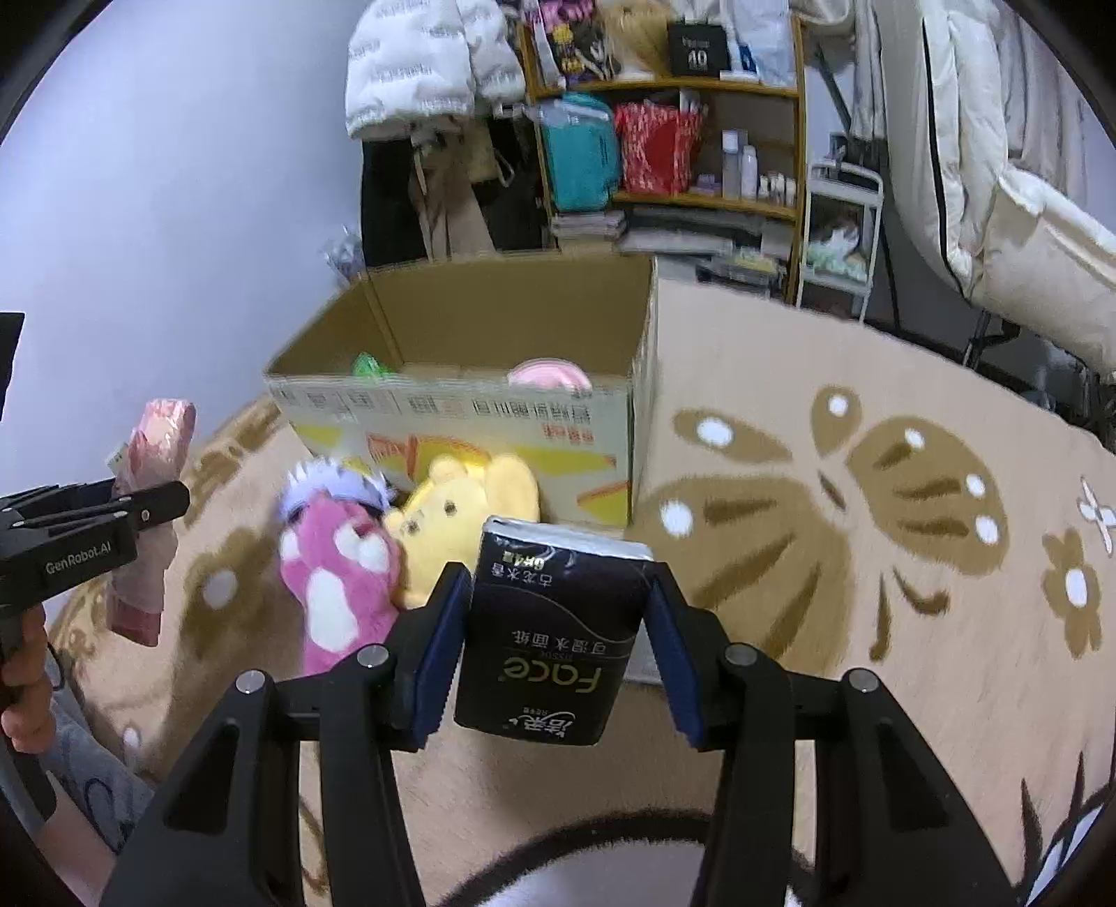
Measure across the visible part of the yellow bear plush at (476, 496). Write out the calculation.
Physical size ≈ 8.0 cm
Edge pixels: (403, 555), (522, 460)
Size in the image = √((522 − 403)² + (555 − 460)²) = 152 px
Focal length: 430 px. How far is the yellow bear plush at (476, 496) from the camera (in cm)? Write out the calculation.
Depth = focal length × physical size / size in the image = 430 × 8.0 / 152 = 22.6 cm
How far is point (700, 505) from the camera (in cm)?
26.1
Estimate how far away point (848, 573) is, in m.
0.211
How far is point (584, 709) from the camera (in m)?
0.112
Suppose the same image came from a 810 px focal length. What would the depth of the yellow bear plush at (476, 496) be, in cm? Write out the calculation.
Depth = focal length × physical size / size in the image = 810 × 8.0 / 152 = 42.6 cm
